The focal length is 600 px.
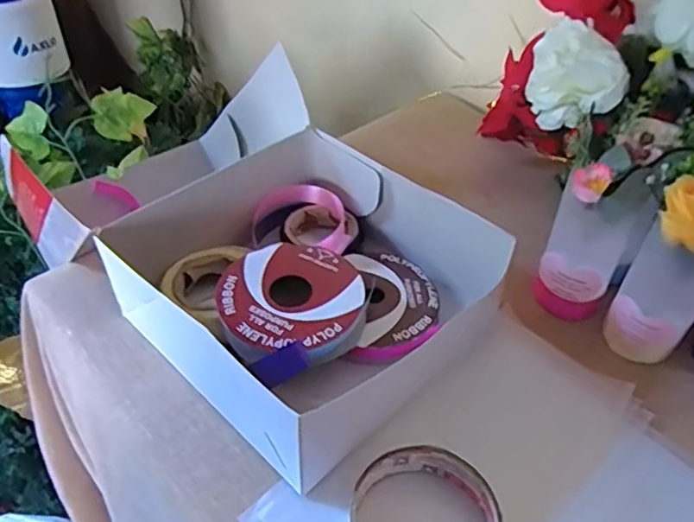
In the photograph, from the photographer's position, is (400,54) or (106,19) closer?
(400,54)

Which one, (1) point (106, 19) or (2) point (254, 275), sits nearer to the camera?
(2) point (254, 275)

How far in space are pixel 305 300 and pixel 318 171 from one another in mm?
153

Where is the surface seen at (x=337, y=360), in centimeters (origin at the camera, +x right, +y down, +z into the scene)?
(-0.7, 6.6, 39.4)

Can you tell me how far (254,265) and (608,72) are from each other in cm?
27.6

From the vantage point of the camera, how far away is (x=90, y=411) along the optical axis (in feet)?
1.36

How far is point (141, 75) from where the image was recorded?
139.8 centimetres

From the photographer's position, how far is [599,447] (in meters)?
0.37

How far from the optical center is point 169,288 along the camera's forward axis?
0.43 meters

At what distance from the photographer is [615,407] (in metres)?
0.39

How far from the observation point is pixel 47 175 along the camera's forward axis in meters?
0.74

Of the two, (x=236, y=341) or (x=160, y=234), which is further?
(x=160, y=234)

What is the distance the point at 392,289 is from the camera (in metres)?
0.45

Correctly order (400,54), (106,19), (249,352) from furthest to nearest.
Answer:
(106,19), (400,54), (249,352)

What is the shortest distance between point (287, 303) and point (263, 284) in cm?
2.3

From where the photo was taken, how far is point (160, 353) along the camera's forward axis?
41.3 centimetres

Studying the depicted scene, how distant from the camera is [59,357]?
0.44m

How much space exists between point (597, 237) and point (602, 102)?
0.09 m

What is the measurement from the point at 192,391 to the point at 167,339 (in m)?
0.04

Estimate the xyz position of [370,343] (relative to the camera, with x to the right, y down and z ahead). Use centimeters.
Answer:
(1.6, 5.6, 40.7)

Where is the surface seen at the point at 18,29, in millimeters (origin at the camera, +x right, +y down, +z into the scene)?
(-390, -274, 708)

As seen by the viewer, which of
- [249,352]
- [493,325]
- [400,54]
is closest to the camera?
[249,352]

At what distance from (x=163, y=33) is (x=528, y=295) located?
1.01 meters
